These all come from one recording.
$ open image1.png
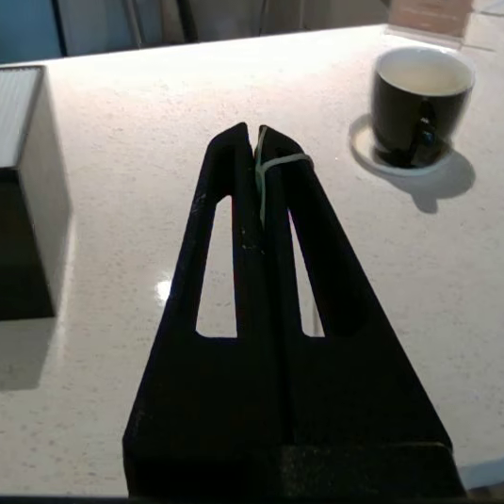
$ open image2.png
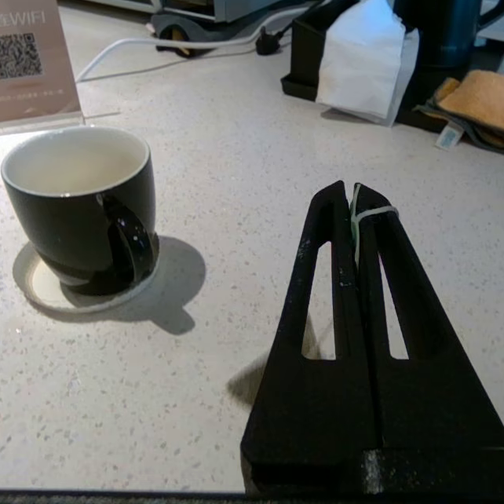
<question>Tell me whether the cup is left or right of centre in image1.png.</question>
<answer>Right</answer>
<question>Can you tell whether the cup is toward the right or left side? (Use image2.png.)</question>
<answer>Left</answer>
